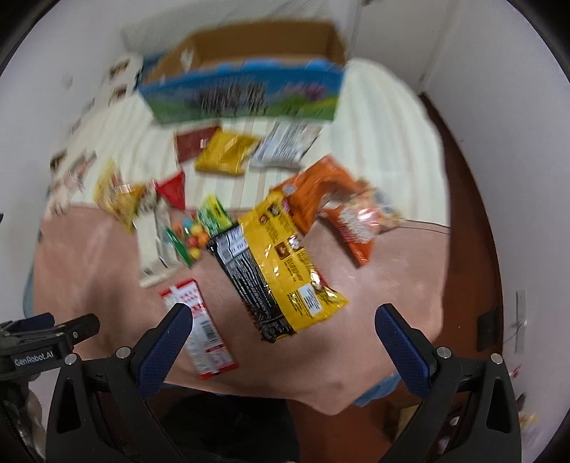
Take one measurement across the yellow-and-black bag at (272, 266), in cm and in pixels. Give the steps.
Real size ≈ 16.5 cm
Edge pixels: (242, 216), (308, 327)
Size in the image = sqrt((308 - 242)^2 + (327 - 216)^2) = 129 px
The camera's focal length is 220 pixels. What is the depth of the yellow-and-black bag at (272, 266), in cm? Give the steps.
Distance = focal length * real size / size in the image = 220 * 16.5 / 129 = 28.1 cm
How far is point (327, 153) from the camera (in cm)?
31.1
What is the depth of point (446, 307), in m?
1.016
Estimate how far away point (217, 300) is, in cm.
28.9
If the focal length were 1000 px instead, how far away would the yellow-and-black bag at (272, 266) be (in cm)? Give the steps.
Distance = focal length * real size / size in the image = 1000 * 16.5 / 129 = 127.9 cm
